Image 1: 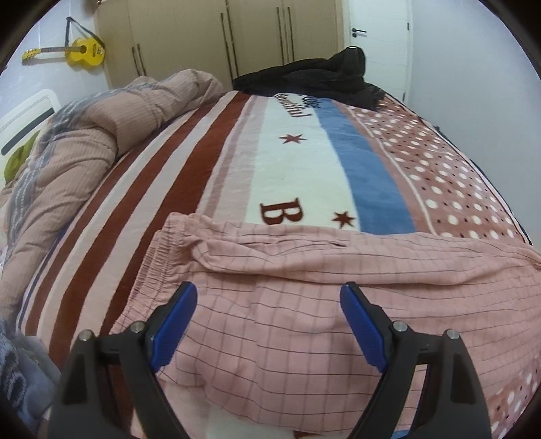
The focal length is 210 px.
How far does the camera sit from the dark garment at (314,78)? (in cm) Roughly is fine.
56 cm
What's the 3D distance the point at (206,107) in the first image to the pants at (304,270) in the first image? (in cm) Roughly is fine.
75 cm
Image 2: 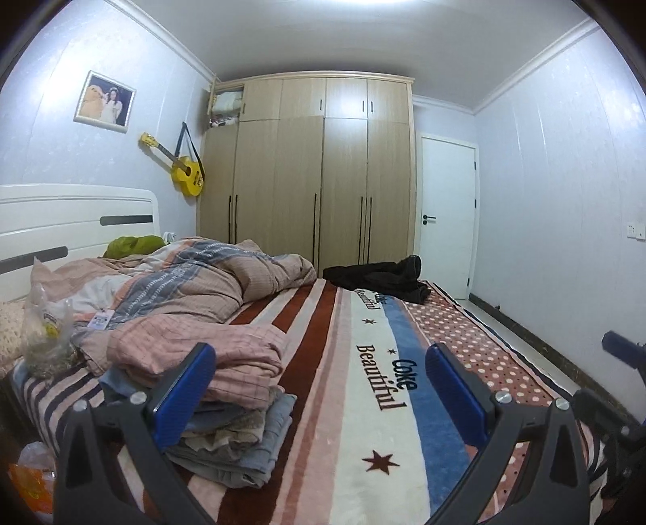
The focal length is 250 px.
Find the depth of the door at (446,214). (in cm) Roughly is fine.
266 cm
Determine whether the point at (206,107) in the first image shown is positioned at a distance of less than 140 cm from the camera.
Yes
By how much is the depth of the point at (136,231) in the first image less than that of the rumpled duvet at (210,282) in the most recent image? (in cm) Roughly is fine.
61 cm
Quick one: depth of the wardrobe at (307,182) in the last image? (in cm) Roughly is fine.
217 cm
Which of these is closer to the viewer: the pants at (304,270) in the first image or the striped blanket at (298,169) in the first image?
The pants
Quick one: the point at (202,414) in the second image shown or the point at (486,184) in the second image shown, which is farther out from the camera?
The point at (486,184) in the second image shown
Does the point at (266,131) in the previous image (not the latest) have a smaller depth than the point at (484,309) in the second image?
Yes
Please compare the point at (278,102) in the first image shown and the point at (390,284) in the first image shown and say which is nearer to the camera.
The point at (390,284) in the first image shown
